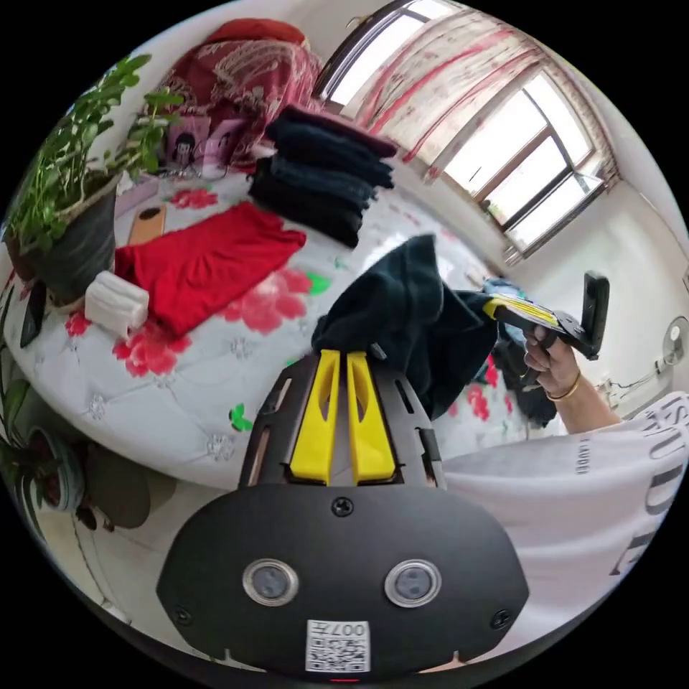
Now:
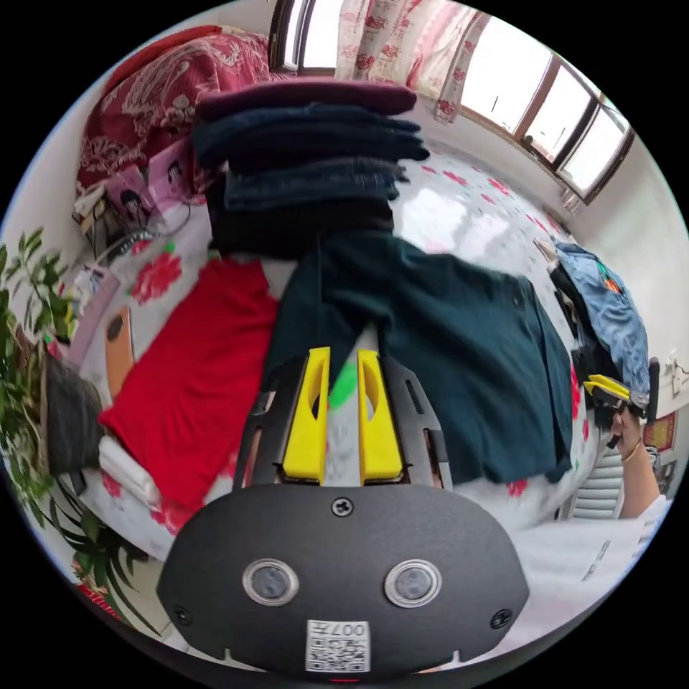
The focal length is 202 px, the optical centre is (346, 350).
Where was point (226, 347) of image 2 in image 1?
[252, 240]
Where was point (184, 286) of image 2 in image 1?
[218, 210]
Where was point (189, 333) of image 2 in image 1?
[224, 227]
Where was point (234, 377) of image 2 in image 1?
[254, 255]
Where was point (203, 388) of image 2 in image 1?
[228, 254]
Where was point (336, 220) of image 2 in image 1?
[331, 207]
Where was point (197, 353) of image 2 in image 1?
[229, 238]
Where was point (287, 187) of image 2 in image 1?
[311, 178]
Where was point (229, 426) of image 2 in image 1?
[241, 279]
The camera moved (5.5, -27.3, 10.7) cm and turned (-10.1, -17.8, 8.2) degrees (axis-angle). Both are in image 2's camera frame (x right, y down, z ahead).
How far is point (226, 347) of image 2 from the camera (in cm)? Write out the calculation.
Match in image 1: (252, 240)
Lens distortion: too large to triangulate
Depth ≈ 26.7 cm
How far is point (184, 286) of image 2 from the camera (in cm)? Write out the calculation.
Match in image 1: (218, 210)
Lens distortion: too large to triangulate
Depth ≈ 31.3 cm
